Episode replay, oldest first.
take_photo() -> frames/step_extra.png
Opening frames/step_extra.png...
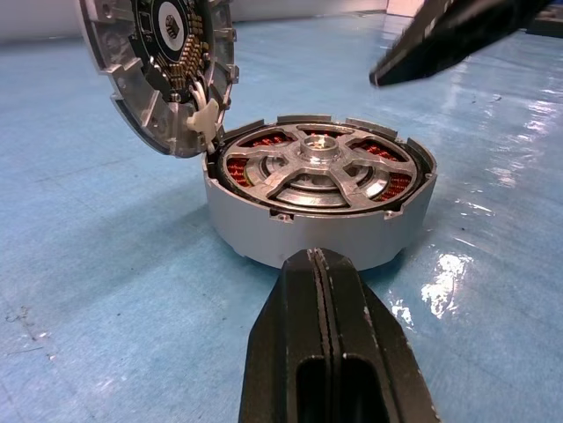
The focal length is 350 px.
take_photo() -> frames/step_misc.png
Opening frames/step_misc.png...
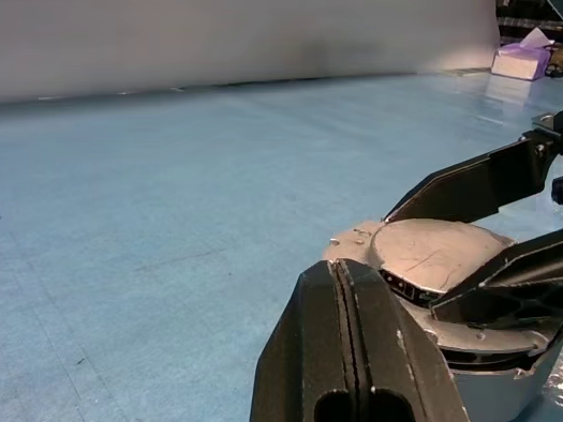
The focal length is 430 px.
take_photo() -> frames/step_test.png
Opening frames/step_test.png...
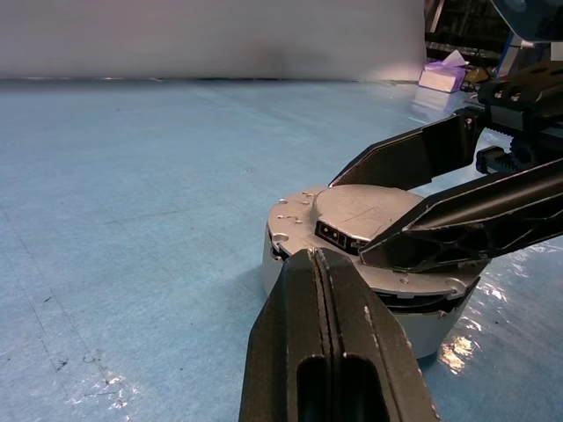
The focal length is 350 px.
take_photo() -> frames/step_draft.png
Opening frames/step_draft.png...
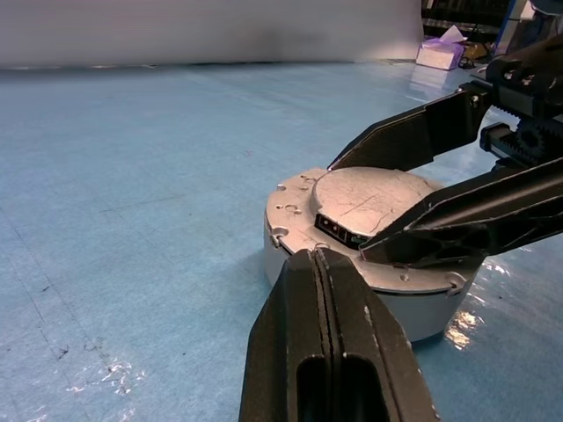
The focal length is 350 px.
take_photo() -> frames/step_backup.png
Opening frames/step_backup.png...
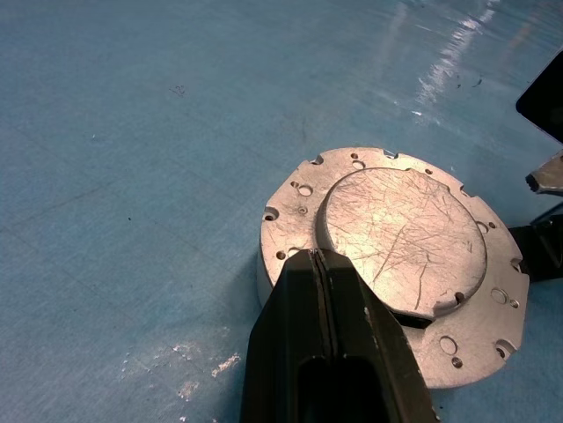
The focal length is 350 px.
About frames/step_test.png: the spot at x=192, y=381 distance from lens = 0.124 meters
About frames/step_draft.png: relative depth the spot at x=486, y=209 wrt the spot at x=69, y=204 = -0.096 meters
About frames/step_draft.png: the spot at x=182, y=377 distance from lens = 0.119 meters
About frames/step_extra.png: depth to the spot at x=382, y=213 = 0.105 meters
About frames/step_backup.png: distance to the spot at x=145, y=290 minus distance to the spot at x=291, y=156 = -0.066 meters
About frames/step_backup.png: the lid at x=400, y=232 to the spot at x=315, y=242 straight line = 0.027 meters
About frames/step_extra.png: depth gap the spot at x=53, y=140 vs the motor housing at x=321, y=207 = 0.103 meters
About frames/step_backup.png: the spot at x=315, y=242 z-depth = 0.109 meters
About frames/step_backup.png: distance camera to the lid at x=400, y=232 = 0.109 meters
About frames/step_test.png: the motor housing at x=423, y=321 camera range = 0.115 meters
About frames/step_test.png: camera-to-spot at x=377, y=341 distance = 0.064 meters
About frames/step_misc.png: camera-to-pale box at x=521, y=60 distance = 0.844 meters
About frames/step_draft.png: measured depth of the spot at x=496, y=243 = 0.104 meters
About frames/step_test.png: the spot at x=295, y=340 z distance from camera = 0.062 meters
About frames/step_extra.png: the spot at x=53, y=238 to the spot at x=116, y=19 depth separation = 0.050 meters
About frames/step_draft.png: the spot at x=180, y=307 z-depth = 0.144 meters
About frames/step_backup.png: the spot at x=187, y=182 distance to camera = 0.165 meters
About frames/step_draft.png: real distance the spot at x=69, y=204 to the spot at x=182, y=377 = 0.134 meters
